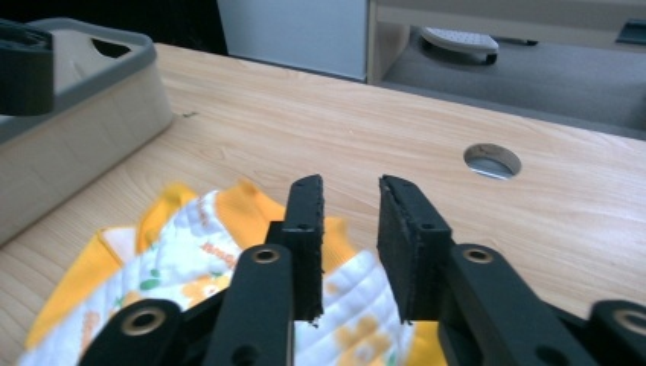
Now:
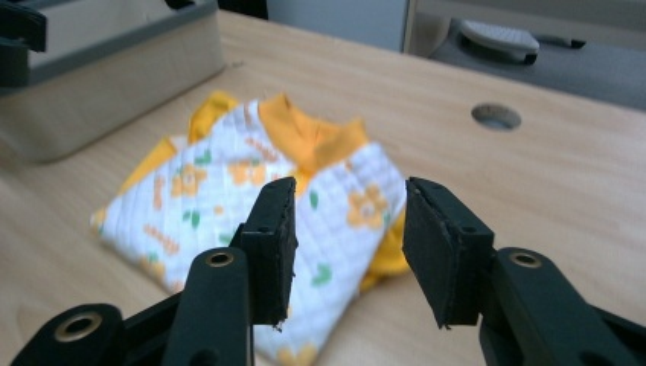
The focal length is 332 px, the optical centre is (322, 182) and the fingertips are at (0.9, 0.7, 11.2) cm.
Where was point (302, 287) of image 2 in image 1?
out of view
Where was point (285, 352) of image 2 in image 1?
out of view
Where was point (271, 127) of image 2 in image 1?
[233, 223]
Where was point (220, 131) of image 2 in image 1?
[172, 235]
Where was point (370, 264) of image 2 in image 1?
out of view
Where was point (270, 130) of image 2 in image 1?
[232, 227]
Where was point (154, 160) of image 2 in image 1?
[87, 273]
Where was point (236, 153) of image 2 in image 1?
[193, 265]
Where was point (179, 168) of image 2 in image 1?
[119, 295]
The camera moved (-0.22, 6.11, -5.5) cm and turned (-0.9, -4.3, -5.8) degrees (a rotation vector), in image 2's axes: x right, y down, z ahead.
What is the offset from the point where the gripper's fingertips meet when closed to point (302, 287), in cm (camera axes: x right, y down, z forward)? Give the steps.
Same point in image 1: out of view, so can't triangulate
Depth by eye ≈ 19.2 cm
Right of the camera = (x - centre x) · depth / focal length = (302 - 322) · 19.2 / 332 = -1.2 cm
Down from the camera = (y - centre y) · depth / focal length = (287 - 182) · 19.2 / 332 = 6.1 cm
From the fingertips = (right, down, depth) - fingertips = (-1.2, 6.1, 19.2) - (0.9, 0.7, 11.2) = (-2.1, 5.4, 8.0) cm
Would closing now pinch that exact spot? no
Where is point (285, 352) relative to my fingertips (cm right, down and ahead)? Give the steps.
Same point in image 1: out of view, so can't triangulate
Depth by eye ≈ 17.9 cm
Right of the camera = (x - centre x) · depth / focal length = (285 - 322) · 17.9 / 332 = -2.0 cm
Down from the camera = (y - centre y) · depth / focal length = (352 - 182) · 17.9 / 332 = 9.2 cm
From the fingertips = (right, down, depth) - fingertips = (-2.0, 9.2, 17.9) - (0.9, 0.7, 11.2) = (-2.9, 8.5, 6.7) cm
Would closing now pinch that exact spot? no
